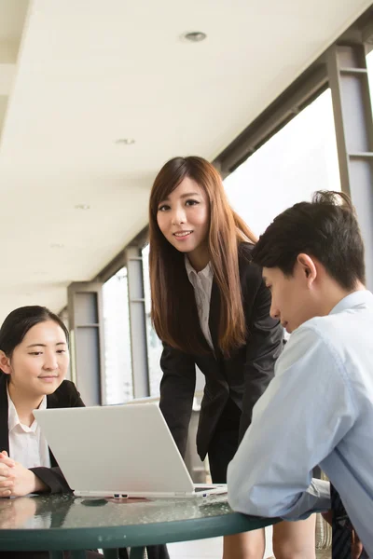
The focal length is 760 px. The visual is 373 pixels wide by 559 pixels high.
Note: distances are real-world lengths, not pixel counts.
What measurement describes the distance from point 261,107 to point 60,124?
1.61m

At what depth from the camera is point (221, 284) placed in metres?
2.03

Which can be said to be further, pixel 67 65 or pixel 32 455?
pixel 67 65

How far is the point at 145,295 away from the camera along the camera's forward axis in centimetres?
1048

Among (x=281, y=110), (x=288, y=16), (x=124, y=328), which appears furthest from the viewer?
(x=124, y=328)

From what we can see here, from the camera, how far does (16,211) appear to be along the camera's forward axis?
8.56 meters

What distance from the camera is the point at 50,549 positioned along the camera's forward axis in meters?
1.05

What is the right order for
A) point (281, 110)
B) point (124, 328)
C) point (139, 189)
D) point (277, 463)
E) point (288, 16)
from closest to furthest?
point (277, 463) < point (288, 16) < point (281, 110) < point (139, 189) < point (124, 328)

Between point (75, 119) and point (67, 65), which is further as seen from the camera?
point (75, 119)

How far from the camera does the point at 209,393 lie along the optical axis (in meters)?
2.12

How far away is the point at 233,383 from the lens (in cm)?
207

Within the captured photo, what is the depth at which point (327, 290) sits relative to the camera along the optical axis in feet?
4.08

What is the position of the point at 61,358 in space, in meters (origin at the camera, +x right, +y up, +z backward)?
(-0.33, -0.21, -1.98)

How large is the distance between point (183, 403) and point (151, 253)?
431 millimetres

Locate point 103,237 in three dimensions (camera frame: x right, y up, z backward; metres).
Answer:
(-1.09, 0.56, -9.99)

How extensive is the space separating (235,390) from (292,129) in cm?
422

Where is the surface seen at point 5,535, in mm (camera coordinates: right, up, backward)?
(-259, -365, -1079)

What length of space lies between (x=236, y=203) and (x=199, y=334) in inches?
206

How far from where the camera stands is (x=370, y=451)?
108 centimetres

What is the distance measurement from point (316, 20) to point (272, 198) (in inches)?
74.2

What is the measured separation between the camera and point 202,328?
6.88 ft

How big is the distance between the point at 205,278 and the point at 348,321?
1.00m

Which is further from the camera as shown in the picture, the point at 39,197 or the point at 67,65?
the point at 39,197
